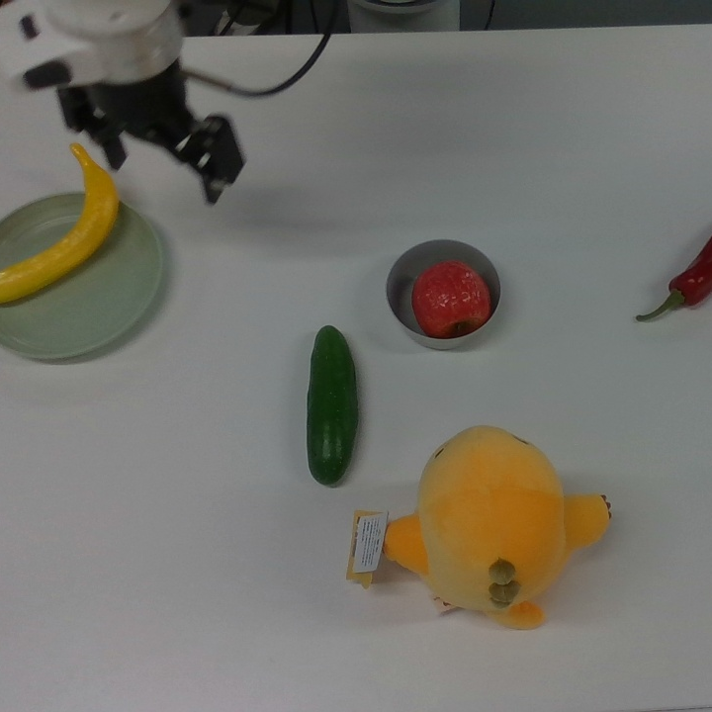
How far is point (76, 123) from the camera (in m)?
0.747
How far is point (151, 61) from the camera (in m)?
0.627
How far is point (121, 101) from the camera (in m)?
0.658
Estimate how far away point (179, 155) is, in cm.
73.1
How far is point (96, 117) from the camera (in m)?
0.760
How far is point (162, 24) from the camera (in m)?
0.611
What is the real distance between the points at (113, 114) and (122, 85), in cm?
3.6
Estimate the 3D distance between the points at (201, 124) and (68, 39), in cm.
13.0
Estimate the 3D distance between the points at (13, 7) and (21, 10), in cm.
0.7
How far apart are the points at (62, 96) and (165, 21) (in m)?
0.163
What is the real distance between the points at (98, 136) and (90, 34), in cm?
17.8
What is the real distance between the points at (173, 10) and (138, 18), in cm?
3.7
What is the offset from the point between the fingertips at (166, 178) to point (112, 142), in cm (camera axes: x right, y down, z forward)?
-3.8, -2.5, -2.9
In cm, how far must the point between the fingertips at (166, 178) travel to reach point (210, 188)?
5.5
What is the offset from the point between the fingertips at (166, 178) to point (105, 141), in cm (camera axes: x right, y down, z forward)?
-3.7, -2.2, -4.5
